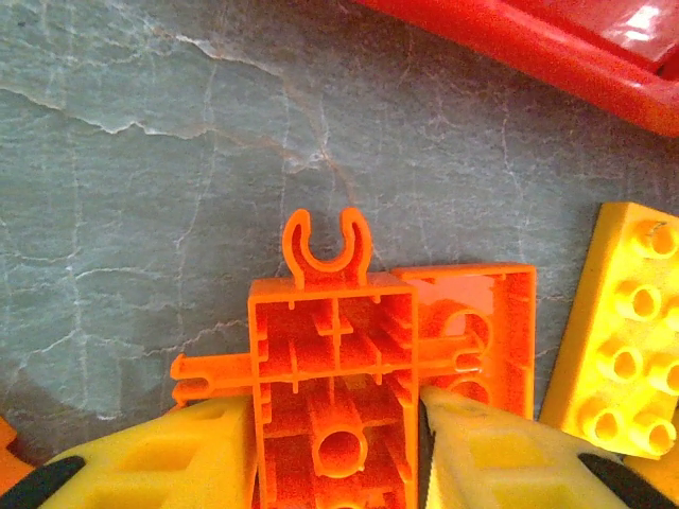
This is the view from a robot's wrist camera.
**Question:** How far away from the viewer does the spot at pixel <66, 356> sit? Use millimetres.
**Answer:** Approx. 94 millimeters

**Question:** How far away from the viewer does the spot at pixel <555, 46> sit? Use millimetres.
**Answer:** Approx. 72 millimeters

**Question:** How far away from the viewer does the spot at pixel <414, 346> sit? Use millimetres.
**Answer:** Approx. 79 millimeters

